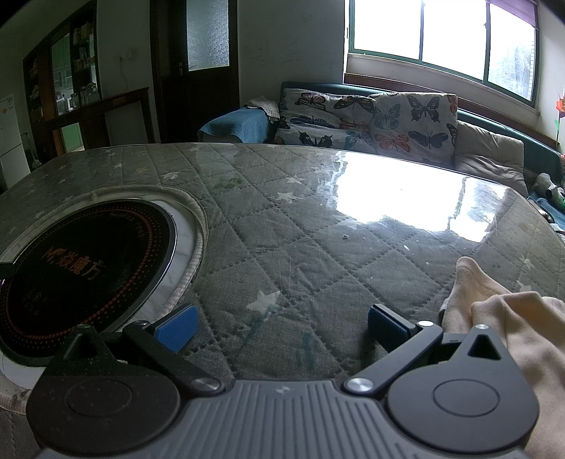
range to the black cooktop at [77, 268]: 0.20 metres
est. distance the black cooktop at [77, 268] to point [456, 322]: 0.32 metres
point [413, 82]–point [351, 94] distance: 0.91 metres
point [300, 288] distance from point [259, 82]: 1.99 metres
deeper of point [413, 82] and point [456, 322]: point [413, 82]
